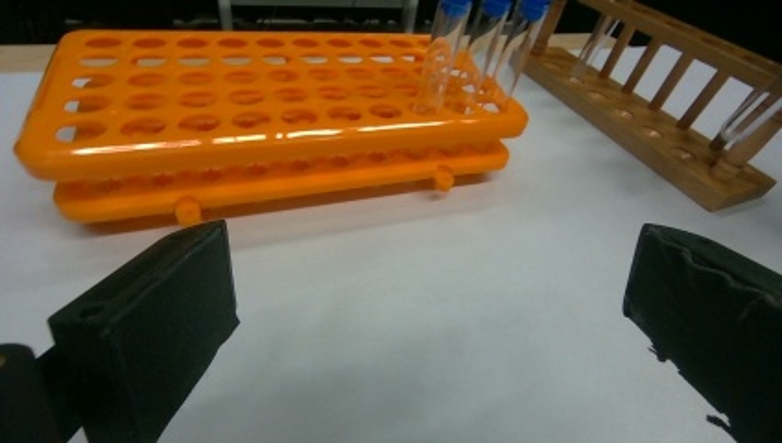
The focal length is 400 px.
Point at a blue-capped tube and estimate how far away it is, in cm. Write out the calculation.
Pixel: (452, 23)
Opposite edges: (426, 51), (454, 60)
Size in pixels = √((454 - 426)² + (60 - 51)²) = 29 px
Actual size ≈ 1.4 cm
Depth = focal length · actual size / size in pixels = 400 · 1.4 / 29 = 19.3 cm
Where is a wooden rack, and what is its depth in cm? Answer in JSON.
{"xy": [705, 168], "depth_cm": 28.8}
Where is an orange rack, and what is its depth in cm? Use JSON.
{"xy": [185, 122], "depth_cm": 18.2}
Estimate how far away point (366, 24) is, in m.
2.11
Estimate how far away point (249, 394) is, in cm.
14.7
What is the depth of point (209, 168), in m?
0.20
